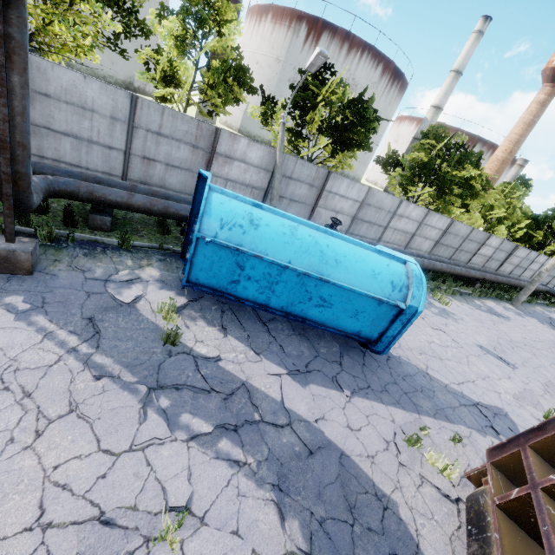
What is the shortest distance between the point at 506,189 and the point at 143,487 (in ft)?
110

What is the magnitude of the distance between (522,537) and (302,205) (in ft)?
42.2

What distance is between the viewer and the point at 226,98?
560 inches

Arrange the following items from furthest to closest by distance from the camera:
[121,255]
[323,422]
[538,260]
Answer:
[538,260] → [121,255] → [323,422]

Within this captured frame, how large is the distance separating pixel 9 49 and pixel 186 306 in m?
5.46

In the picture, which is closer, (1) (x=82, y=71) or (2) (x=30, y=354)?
(2) (x=30, y=354)

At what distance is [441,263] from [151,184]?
55.1 feet

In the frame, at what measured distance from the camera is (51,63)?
8031mm

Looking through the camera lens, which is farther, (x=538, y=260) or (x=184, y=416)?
(x=538, y=260)

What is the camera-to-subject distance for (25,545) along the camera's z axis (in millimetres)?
2811

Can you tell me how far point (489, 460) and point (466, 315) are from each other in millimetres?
11620

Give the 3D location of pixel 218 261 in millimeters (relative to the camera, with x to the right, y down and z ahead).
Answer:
(-1342, -362, 6270)

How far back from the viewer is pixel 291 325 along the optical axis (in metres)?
7.86

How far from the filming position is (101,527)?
10.1 ft

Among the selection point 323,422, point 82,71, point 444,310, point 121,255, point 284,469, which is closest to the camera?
point 284,469

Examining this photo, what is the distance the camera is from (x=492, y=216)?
84.6 feet

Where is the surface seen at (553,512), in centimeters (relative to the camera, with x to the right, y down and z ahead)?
(354, 300, 355)

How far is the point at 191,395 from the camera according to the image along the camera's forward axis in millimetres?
4844

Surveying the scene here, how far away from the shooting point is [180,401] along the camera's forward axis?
471 centimetres

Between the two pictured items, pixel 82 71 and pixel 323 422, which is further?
pixel 82 71

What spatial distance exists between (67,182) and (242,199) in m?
4.95

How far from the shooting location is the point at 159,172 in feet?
35.3

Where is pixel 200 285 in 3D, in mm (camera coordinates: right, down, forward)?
(-1837, 197, 6641)
